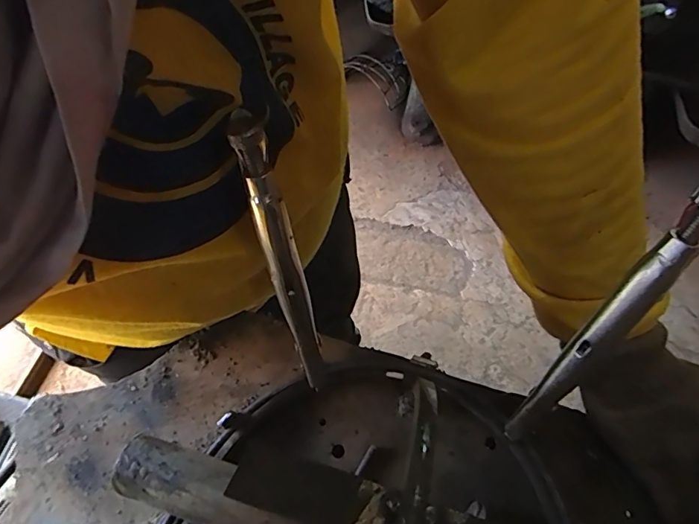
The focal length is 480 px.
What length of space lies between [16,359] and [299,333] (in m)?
1.249

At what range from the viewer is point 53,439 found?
30.3 centimetres

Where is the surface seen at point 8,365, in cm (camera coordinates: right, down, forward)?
(-84.0, 25.4, 117.7)

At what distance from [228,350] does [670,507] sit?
0.286 m

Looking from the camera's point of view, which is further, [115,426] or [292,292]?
[115,426]

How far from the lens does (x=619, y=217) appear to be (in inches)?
10.13

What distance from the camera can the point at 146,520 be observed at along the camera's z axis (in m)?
0.285

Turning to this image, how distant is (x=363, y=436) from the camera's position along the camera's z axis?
30.8 centimetres

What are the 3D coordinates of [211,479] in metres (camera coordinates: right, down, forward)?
(-0.072, 0.113, 0.248)

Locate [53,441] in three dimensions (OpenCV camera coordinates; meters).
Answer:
(-0.188, 0.113, 0.302)

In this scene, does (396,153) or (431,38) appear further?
(396,153)

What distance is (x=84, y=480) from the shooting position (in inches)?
11.56

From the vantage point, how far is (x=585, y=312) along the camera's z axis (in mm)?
279

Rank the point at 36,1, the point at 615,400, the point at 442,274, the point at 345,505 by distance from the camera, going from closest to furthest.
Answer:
the point at 36,1, the point at 345,505, the point at 615,400, the point at 442,274

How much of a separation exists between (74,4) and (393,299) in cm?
120.3

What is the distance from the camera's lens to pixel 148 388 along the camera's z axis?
318 millimetres

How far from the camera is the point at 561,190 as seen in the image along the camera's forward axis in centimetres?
24.8

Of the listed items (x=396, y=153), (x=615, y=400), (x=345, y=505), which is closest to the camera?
(x=345, y=505)

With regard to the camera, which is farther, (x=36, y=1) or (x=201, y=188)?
(x=201, y=188)

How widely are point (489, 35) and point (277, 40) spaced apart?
0.092 meters

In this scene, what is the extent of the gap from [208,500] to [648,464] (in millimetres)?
249

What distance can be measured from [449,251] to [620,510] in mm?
1095

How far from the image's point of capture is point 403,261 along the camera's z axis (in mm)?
1352
